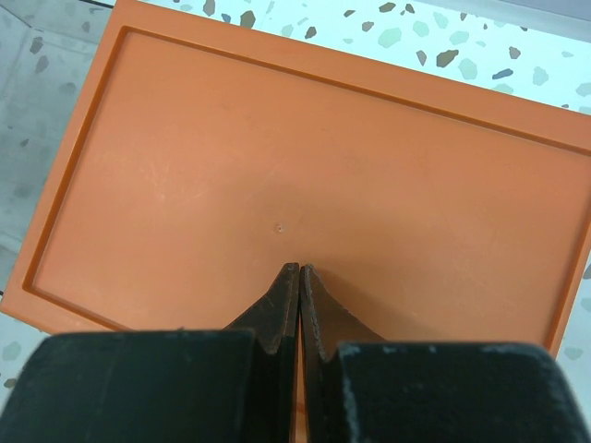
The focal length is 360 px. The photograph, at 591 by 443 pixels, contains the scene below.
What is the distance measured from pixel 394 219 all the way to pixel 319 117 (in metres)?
0.054

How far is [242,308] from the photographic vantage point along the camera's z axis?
155 millimetres

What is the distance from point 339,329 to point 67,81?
392 mm

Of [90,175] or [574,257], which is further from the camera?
[90,175]

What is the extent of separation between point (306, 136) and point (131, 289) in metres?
0.103

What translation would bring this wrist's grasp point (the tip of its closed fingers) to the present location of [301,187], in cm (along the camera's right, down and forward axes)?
(0.1, -3.5, 0.6)

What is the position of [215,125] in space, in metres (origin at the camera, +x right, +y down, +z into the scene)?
(-0.039, -0.046, 0.163)

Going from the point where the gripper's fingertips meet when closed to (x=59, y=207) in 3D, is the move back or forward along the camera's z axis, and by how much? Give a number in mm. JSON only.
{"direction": "forward", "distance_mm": 22}

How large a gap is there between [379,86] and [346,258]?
0.073 metres

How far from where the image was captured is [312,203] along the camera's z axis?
0.506 feet

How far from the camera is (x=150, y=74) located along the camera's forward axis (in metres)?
0.169

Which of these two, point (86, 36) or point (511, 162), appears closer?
point (511, 162)

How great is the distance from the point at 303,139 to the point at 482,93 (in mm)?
75

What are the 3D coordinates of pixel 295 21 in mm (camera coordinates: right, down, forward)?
(-7, -182, 320)

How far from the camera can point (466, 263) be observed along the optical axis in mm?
142

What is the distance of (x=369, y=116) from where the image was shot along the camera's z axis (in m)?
0.153

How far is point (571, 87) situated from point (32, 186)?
1.566ft

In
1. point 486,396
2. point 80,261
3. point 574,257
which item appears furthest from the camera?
point 80,261

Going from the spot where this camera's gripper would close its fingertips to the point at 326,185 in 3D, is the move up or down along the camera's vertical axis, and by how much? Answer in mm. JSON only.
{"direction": "up", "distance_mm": 35}

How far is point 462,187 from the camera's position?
0.145m

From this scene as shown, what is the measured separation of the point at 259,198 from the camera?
158 mm

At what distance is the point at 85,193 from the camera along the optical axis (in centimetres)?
17.0

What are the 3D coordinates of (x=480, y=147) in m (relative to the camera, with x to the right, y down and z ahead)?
(0.072, -0.032, 0.145)

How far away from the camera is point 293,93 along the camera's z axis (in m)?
0.159

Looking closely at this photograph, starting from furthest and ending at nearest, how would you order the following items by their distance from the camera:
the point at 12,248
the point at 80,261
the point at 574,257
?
1. the point at 12,248
2. the point at 80,261
3. the point at 574,257

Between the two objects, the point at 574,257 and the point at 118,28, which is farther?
the point at 118,28

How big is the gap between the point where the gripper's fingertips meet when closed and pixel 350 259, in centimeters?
2.1
